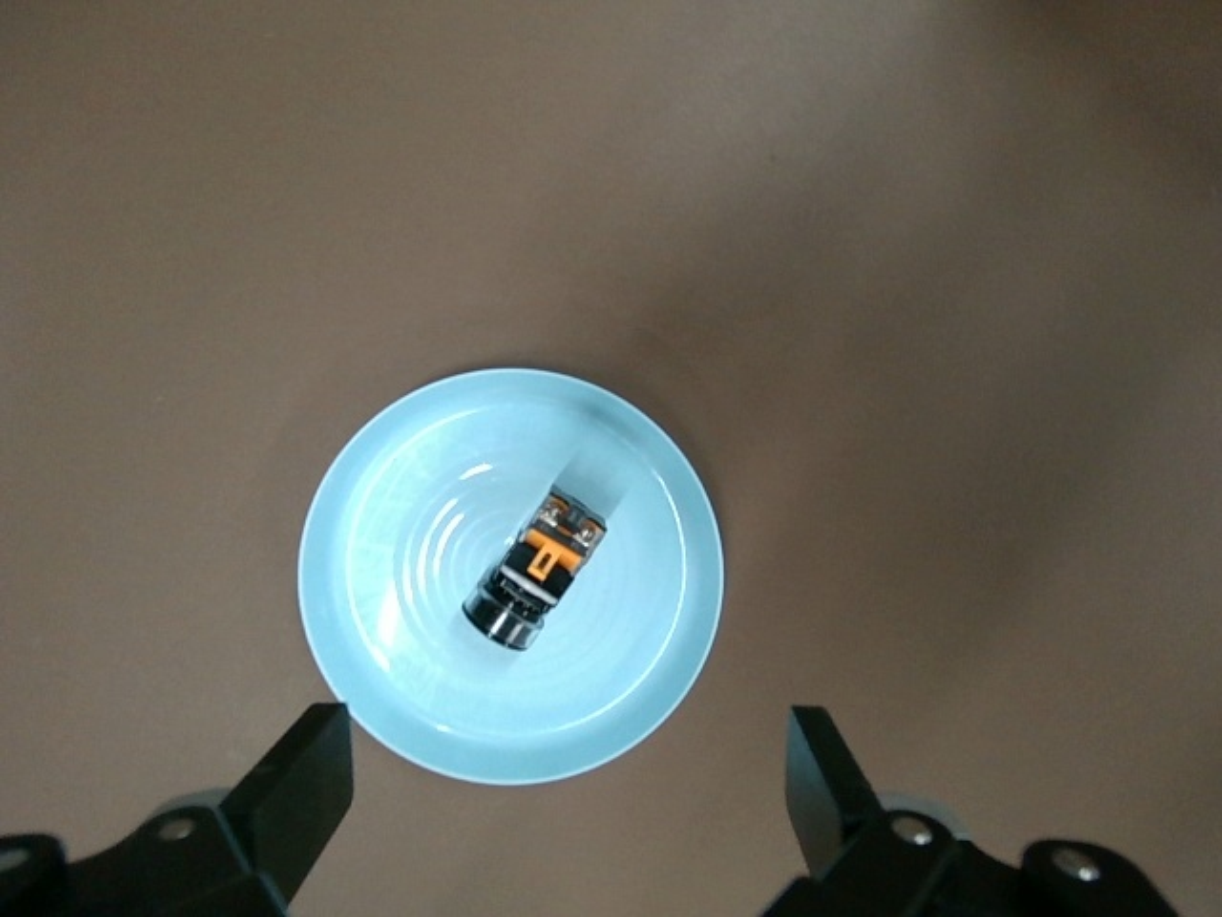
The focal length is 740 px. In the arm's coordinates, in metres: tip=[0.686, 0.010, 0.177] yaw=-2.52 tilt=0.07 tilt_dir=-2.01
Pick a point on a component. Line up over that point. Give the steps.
Component: at (524, 587)
Where the gripper would land: (572, 581)
Error right in the picture ≈ -0.020 m
Error up in the picture ≈ 0.005 m
Picture right, in the arm's axes = (cos(yaw), sin(yaw)) = (cos(-2.52), sin(-2.52)) = (-0.813, -0.582)
Picture up, in the arm's axes = (-sin(yaw), cos(yaw)) = (0.582, -0.813)
Move = error right × picture right + error up × picture up = -0.020 × (-0.813, -0.582) + 0.005 × (0.582, -0.813) = (0.019, 0.008) m
Target = tip + move = (0.686, 0.010) + (0.019, 0.008) = (0.705, 0.018) m
Length of the move = √(0.019² + 0.008²) = 0.021 m
Lined up already (within 0.02 m)? 0.021 ≥ 0.02, so no
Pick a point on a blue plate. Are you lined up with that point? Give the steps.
Blue plate: at (430, 491)
Where the gripper would land: (572, 581)
Error right in the picture ≈ -0.063 m
Error up in the picture ≈ 0.043 m
Picture right, in the arm's axes = (cos(yaw), sin(yaw)) = (cos(-2.52), sin(-2.52)) = (-0.813, -0.582)
Picture up, in the arm's axes = (-sin(yaw), cos(yaw)) = (0.582, -0.813)
Move = error right × picture right + error up × picture up = -0.063 × (-0.813, -0.582) + 0.043 × (0.582, -0.813) = (0.076, 0.002) m
Target = tip + move = (0.686, 0.010) + (0.076, 0.002) = (0.762, 0.012) m
Length of the move = √(0.076² + 0.002²) = 0.076 m
Lined up (within 0.02 m)? 0.076 ≥ 0.02, so no
